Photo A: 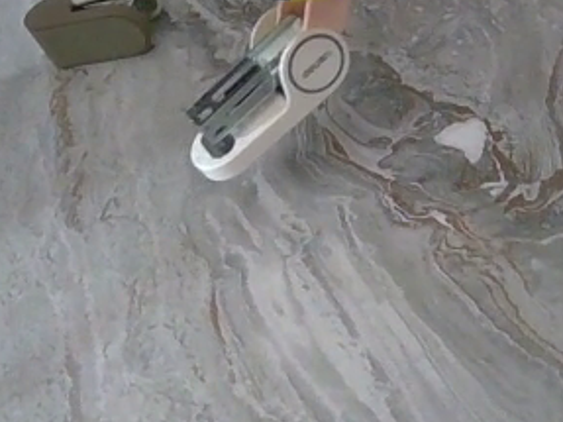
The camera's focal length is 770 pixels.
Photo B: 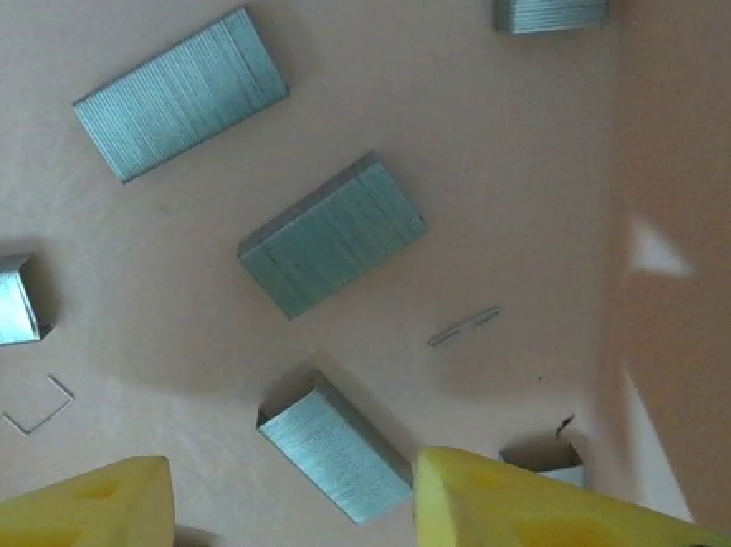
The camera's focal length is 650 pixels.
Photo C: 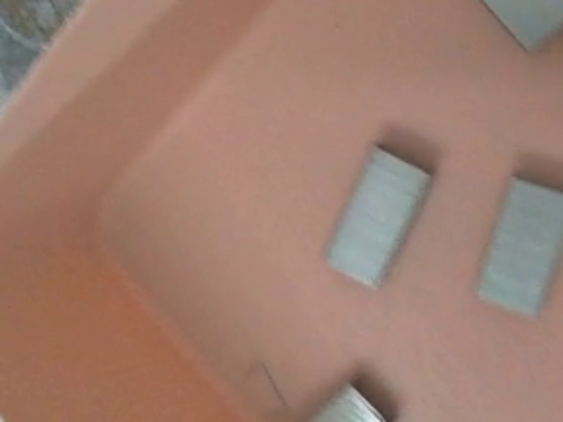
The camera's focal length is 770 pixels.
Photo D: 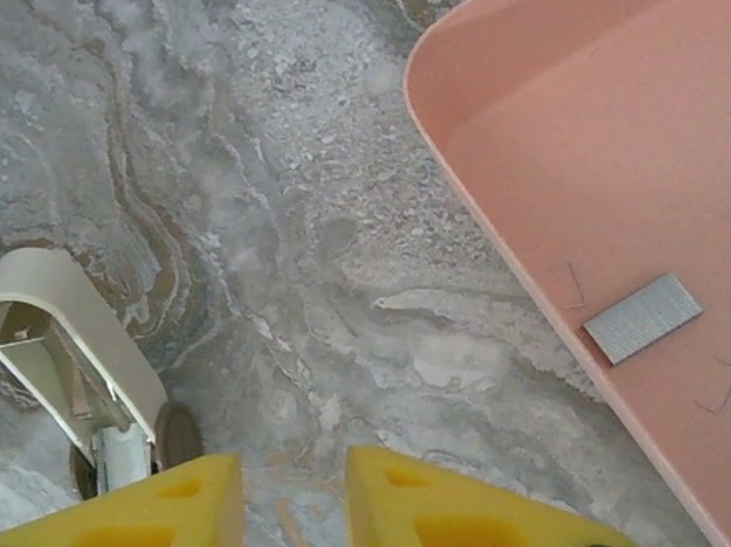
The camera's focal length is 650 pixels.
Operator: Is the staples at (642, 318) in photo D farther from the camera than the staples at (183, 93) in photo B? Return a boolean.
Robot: True
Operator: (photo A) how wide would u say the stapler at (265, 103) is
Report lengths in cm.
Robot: 2.9 centimeters
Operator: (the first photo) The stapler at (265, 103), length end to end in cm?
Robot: 7.9 centimeters
